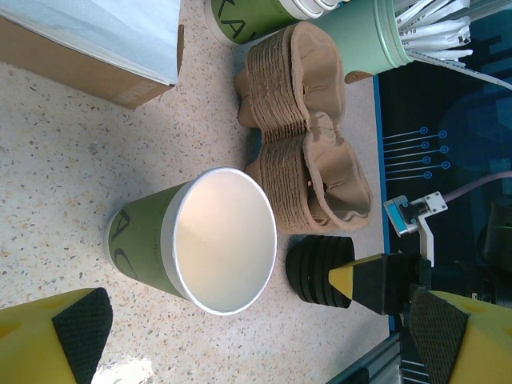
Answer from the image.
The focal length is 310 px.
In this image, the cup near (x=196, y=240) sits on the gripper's left.
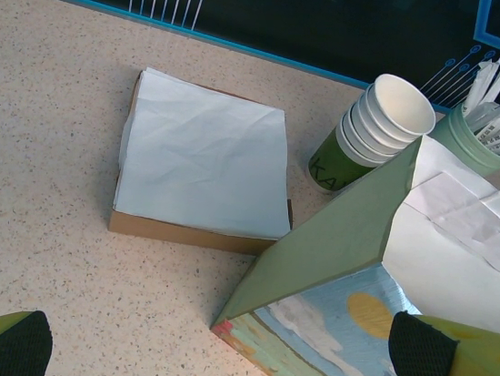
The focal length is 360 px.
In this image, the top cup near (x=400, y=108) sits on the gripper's right.
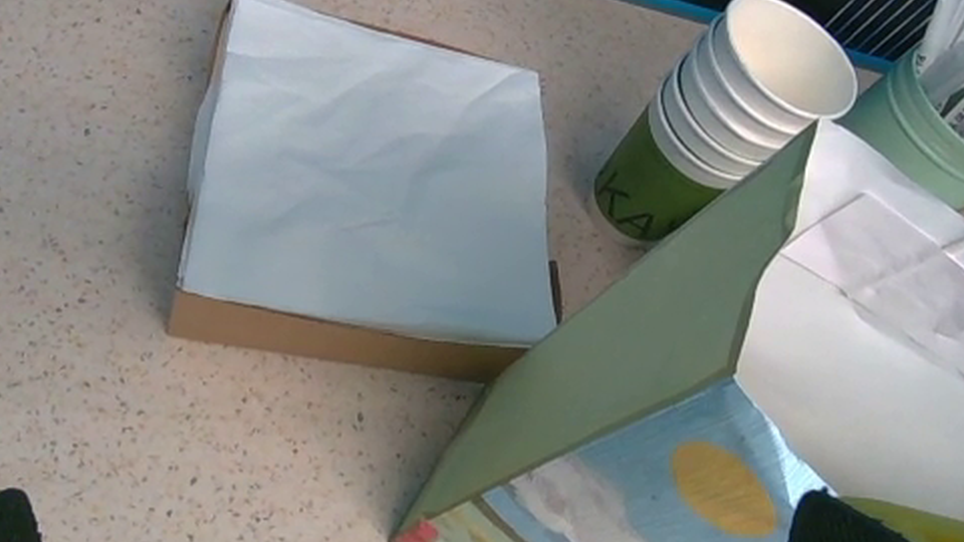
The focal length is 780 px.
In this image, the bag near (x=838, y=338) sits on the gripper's right.
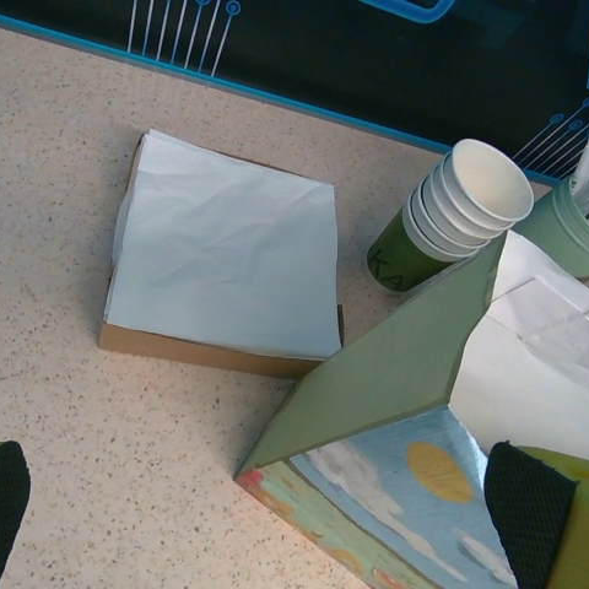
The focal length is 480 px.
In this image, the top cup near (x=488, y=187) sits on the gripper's right.
